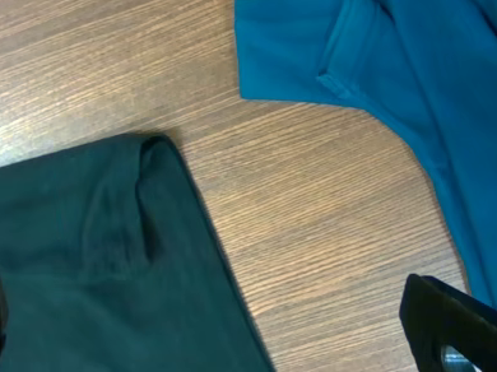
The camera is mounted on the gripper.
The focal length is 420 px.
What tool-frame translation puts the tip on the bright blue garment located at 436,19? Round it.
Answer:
right 6 inches, then up 1 inch, then forward 9 inches
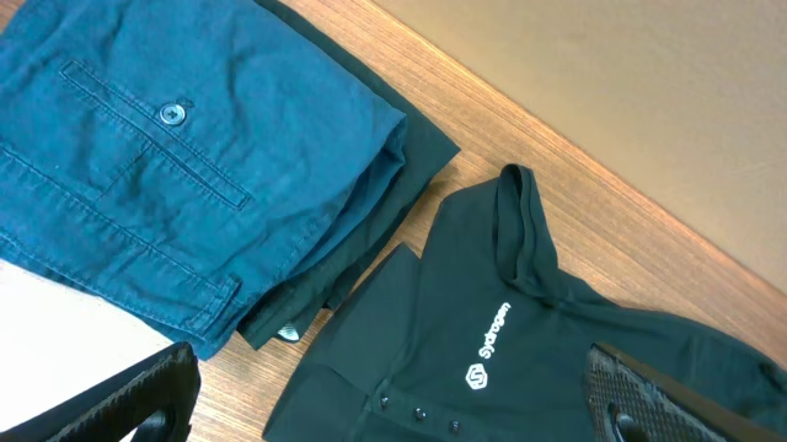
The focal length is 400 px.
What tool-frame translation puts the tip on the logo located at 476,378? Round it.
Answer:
right 3 inches, then down 9 inches, then forward 8 inches
